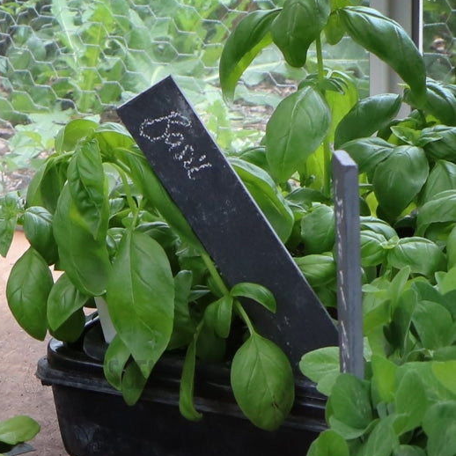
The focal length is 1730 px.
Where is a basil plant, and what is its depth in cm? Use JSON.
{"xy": [130, 273], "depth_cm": 88.5}
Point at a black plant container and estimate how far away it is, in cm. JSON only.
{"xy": [164, 422], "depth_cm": 96.8}
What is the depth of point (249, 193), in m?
0.906
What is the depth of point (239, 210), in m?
0.893
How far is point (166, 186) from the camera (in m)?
0.906
